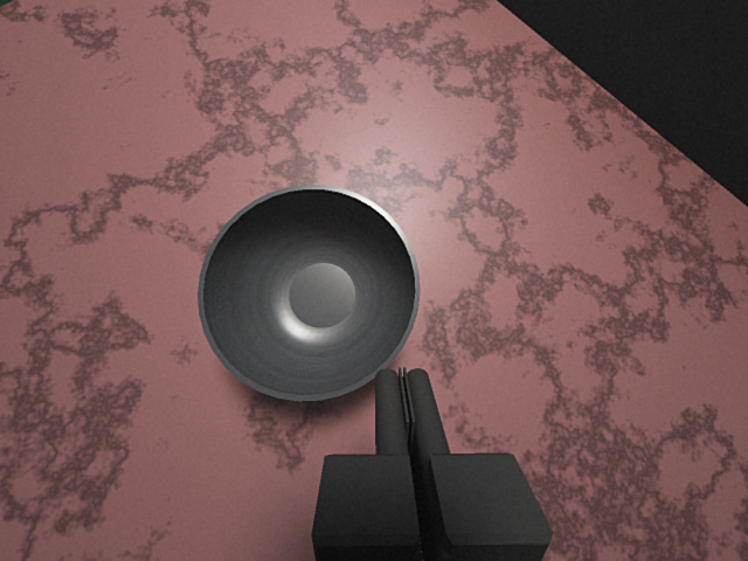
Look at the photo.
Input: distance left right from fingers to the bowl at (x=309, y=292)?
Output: left 0.057 metres
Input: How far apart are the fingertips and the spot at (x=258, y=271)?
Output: 0.139 metres
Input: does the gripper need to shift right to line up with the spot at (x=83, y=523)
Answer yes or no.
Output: no
